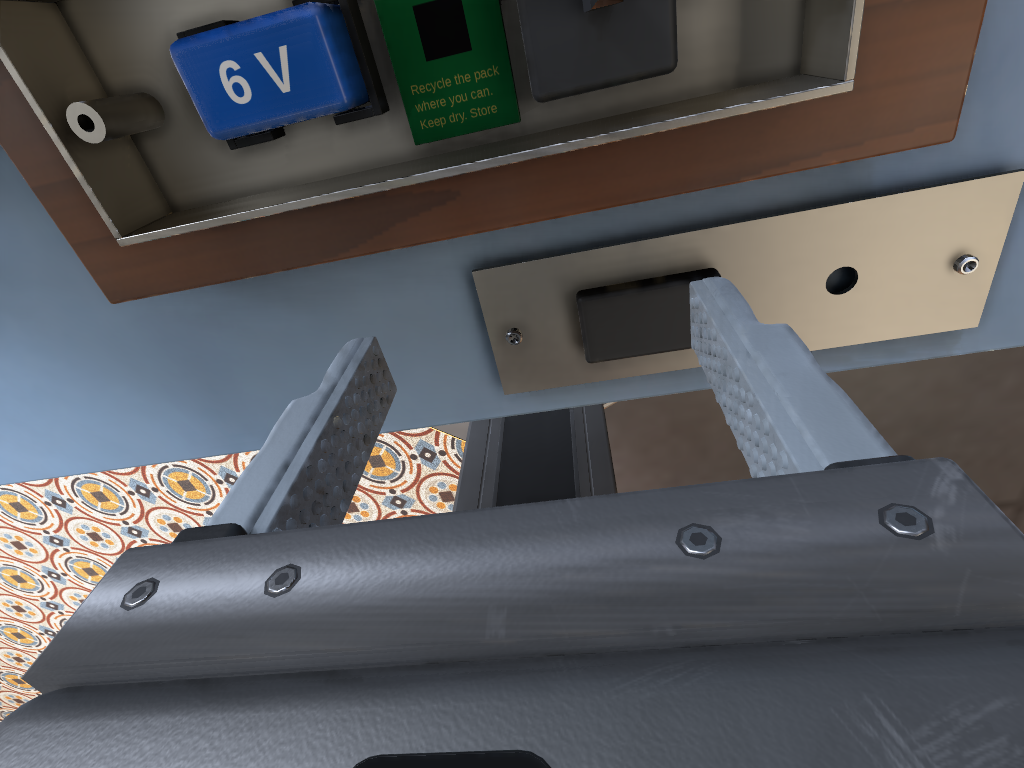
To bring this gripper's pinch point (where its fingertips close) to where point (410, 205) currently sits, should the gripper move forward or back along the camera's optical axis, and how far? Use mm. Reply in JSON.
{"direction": "forward", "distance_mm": 61}

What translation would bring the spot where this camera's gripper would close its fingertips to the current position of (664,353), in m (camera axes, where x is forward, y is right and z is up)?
(0.135, 0.078, 0.004)

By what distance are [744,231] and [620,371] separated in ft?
0.309

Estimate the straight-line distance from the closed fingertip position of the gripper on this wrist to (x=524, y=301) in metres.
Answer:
0.125

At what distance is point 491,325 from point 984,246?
239 mm

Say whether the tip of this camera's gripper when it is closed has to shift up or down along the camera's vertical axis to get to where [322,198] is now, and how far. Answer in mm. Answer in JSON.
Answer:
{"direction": "up", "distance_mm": 50}

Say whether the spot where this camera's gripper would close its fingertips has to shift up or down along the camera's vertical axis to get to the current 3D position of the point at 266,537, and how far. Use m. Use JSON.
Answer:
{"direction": "down", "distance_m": 0.034}

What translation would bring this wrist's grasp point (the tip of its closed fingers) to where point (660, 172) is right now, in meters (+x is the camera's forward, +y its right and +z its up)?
(0.049, 0.051, 0.068)

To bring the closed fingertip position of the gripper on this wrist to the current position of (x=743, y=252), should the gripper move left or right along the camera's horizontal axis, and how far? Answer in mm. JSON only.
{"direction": "right", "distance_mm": 107}

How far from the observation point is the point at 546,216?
0.697 ft

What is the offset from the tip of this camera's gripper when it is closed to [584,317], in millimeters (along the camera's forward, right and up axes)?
(112, 31, 21)

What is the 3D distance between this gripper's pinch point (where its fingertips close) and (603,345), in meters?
0.127

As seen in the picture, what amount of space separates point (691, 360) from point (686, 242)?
2.67 inches

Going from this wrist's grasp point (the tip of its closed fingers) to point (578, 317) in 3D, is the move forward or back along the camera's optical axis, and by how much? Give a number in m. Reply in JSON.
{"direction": "forward", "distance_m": 0.125}

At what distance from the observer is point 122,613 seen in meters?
0.067

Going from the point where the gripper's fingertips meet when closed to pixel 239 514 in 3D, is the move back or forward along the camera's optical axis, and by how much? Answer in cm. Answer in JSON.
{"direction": "back", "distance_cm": 5.5}

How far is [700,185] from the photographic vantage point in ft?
0.665

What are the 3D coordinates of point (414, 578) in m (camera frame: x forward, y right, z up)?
(0.061, -0.011, -0.023)

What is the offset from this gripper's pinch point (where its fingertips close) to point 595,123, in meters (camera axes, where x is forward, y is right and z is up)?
(0.030, 0.023, 0.078)

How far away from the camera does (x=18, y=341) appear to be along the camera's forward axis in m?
0.313
